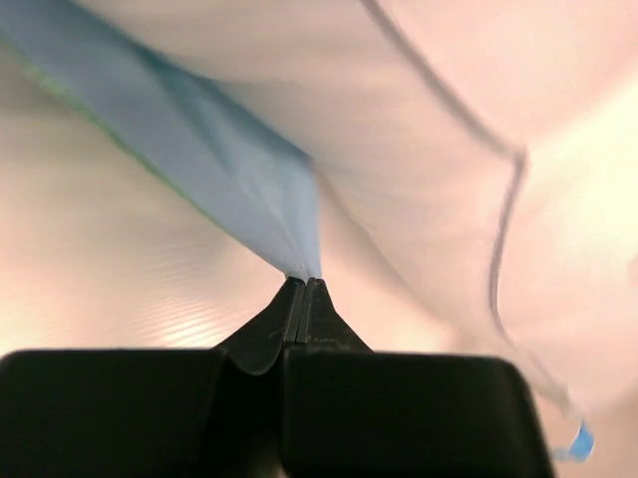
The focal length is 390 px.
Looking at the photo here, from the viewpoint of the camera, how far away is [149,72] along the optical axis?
0.582 ft

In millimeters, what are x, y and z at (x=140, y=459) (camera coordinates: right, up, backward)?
(-13, -16, -29)

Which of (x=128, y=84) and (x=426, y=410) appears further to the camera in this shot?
(x=128, y=84)

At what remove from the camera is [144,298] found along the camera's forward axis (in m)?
0.225

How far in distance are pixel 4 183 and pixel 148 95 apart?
0.078m

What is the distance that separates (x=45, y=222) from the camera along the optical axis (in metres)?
0.189

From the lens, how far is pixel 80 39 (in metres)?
0.166

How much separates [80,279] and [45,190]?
4.7 cm

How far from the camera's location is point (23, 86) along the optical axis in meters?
0.176

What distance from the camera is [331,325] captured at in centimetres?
9.6

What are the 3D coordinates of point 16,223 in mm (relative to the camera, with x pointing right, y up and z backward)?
(-143, 9, -183)

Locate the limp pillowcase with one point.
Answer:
(240,169)

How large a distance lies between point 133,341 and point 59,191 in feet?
0.296

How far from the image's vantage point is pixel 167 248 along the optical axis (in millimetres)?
234

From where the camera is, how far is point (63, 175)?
191mm

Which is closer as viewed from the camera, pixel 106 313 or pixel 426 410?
pixel 426 410
